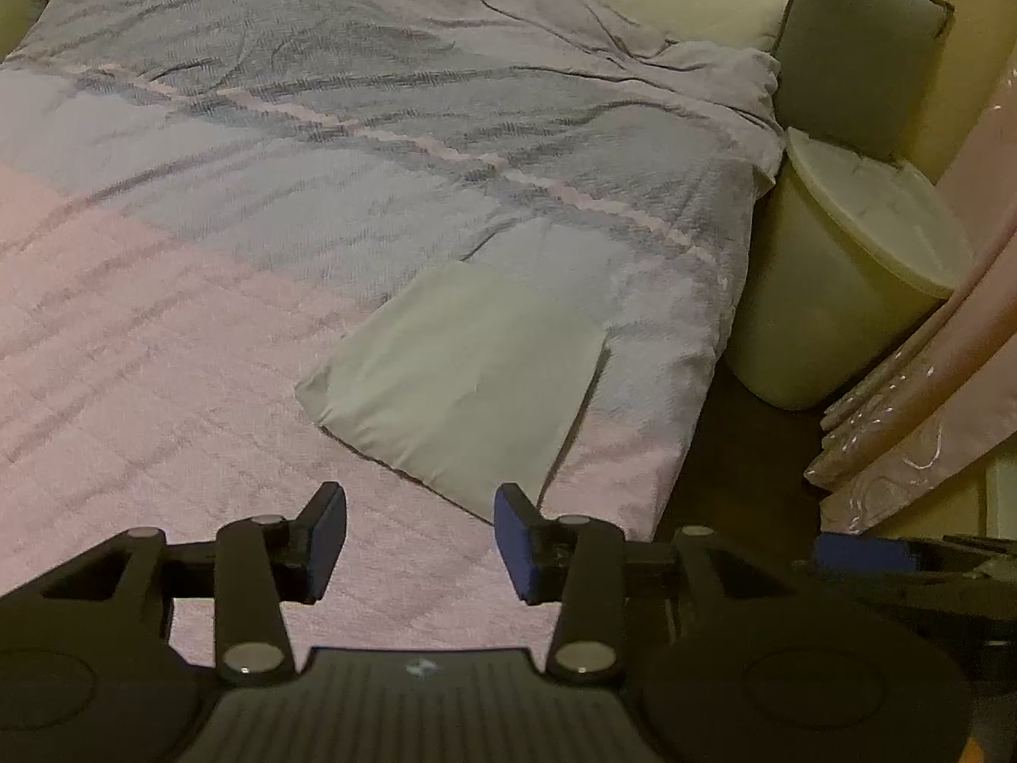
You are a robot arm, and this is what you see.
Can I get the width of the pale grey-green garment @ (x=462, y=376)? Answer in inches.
8.3
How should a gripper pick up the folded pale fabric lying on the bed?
Pinch it gently by an edge or corner and lift it slowly so it doesn't drag the bedding along.
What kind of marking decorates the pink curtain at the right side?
Shiny, pale curving swirls
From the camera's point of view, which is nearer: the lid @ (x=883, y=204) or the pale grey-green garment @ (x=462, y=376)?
pale grey-green garment
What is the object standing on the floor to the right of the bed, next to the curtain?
It is a pale bin-like container with a lid on top.
